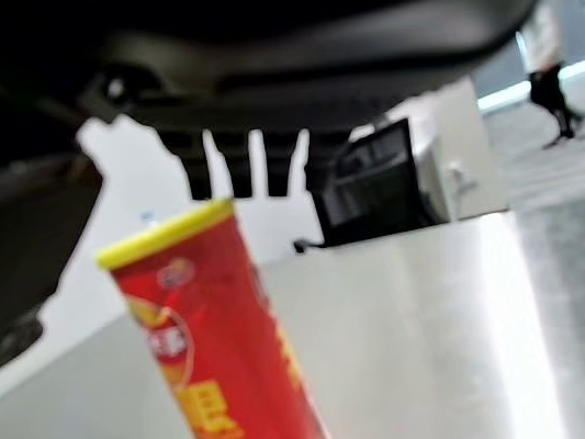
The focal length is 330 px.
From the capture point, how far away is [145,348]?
22.60 inches

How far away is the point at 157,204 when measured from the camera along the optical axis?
0.93 metres

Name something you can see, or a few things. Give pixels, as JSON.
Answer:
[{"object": "can", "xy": [211, 347]}]

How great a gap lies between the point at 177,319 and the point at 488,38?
0.15 metres

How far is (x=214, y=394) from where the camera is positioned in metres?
0.16

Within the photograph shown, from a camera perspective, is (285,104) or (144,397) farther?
(144,397)

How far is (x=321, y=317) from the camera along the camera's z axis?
40.8 cm

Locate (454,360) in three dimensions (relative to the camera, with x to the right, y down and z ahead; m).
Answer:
(0.124, 0.108, 0.264)

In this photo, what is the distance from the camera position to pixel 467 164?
180.0 centimetres

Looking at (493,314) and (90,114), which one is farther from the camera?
(493,314)

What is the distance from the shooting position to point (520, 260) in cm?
34.7

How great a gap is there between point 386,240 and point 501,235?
162 mm

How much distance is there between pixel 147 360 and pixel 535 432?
50.8 cm

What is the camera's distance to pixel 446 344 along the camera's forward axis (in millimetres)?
283

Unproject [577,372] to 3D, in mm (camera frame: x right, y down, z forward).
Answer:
(175, 94, 212)

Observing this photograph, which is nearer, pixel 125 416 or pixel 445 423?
pixel 445 423

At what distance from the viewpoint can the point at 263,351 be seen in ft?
0.55

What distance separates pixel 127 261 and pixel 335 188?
0.93m
